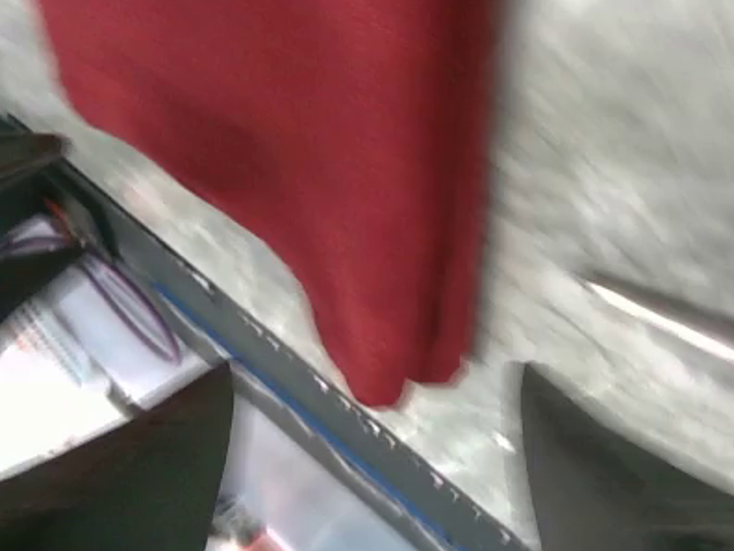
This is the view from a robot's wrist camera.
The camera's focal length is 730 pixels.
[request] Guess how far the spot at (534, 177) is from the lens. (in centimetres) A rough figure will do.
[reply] 18
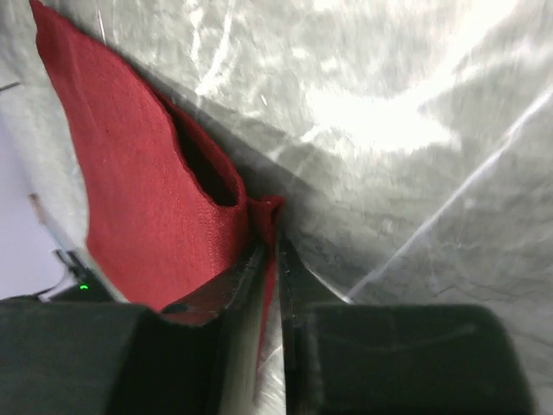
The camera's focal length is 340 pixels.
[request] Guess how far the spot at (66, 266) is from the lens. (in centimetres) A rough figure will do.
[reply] 61
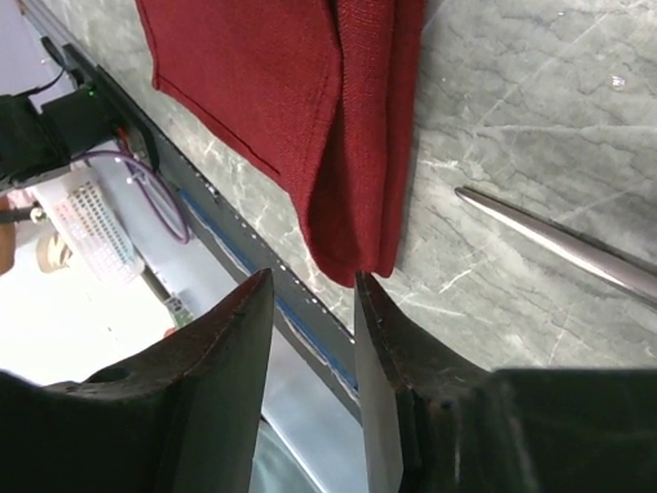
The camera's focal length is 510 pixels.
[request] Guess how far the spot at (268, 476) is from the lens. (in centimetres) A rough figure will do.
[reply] 104
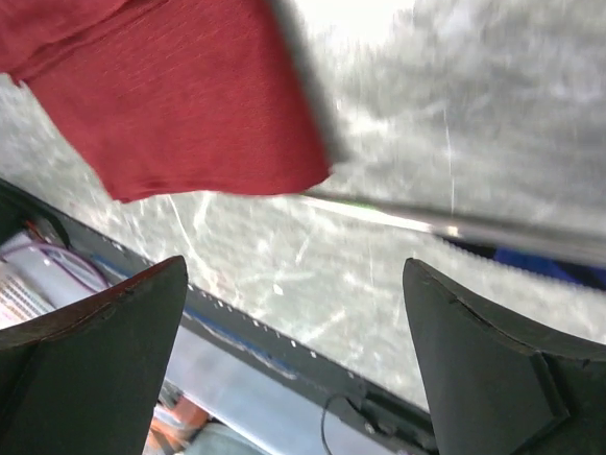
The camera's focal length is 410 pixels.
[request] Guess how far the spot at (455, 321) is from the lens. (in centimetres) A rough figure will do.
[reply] 10
